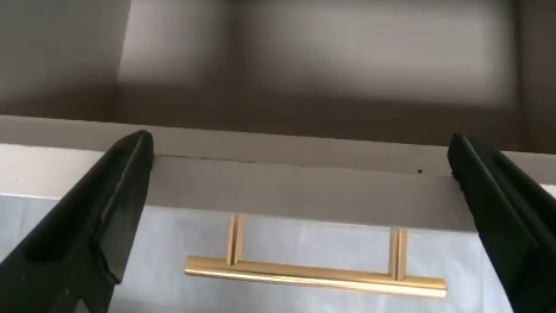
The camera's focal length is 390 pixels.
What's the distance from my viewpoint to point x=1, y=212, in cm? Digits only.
65.8
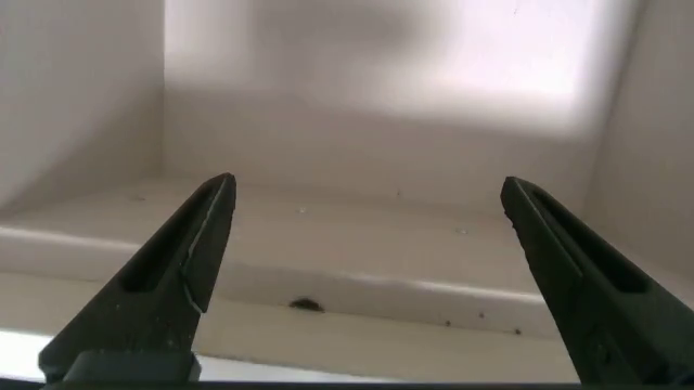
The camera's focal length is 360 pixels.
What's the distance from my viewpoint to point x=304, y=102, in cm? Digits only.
26.4
